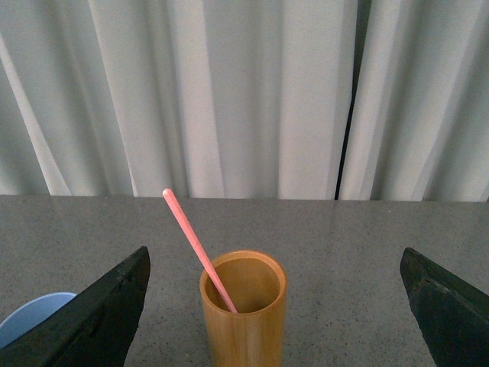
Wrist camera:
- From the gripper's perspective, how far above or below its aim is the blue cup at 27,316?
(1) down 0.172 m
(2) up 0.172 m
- 1
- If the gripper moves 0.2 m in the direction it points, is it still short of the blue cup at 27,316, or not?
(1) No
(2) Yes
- 1
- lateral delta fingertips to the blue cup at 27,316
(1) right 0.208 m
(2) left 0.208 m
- 2
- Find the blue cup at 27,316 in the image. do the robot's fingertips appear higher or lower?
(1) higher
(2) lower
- 1
